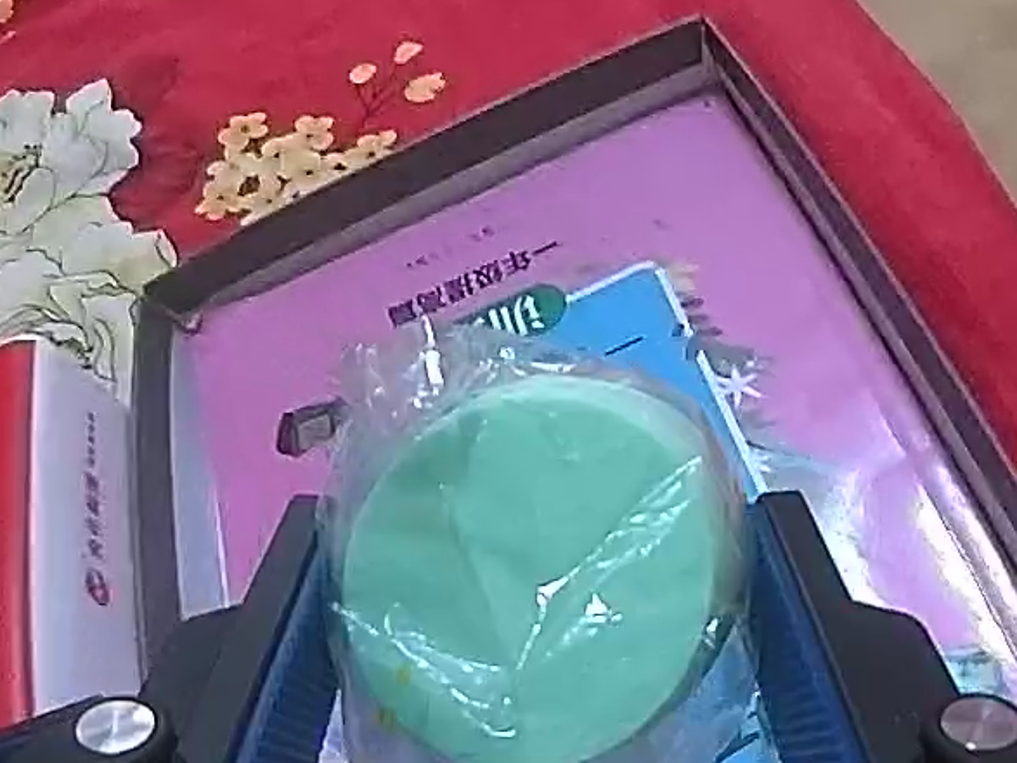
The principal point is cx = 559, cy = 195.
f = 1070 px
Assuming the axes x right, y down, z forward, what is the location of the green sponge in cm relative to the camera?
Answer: (-0.1, 3.0, 9.7)
